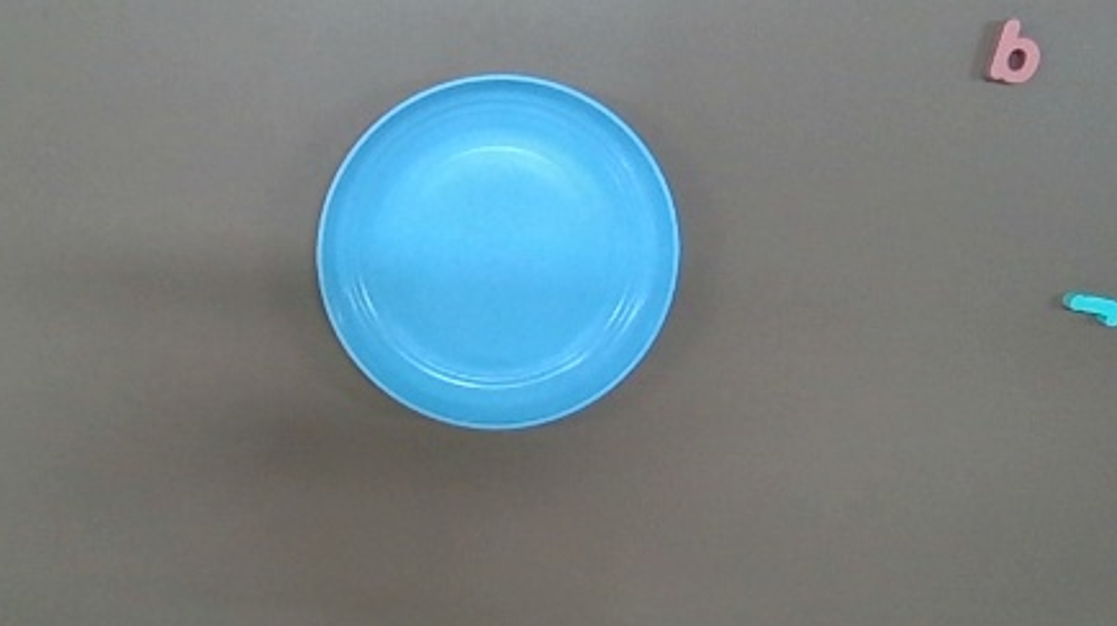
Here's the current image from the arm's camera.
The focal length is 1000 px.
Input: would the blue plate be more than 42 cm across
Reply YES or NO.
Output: NO
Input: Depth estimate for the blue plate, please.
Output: It's about 56.1 cm away.
